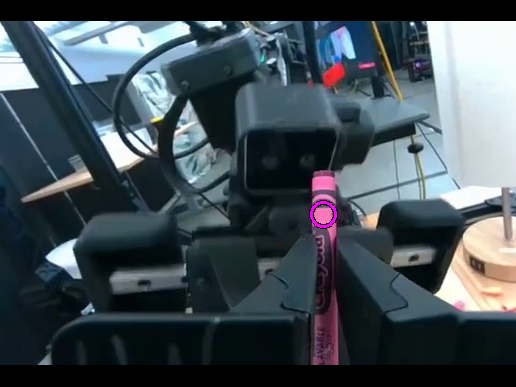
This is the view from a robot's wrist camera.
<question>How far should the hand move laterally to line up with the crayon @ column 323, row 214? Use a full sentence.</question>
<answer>Measured left/right from the fingertips, the crayon @ column 323, row 214 sits 0.2 centimetres to the left.</answer>
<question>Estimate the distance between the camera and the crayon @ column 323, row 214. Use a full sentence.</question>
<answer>The estimated depth of the crayon @ column 323, row 214 from the camera is 10.2 centimetres.</answer>
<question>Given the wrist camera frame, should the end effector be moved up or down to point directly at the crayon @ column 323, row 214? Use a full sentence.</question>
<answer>To face the crayon @ column 323, row 214 head-on, the arm should shift in its camera frame up.</answer>
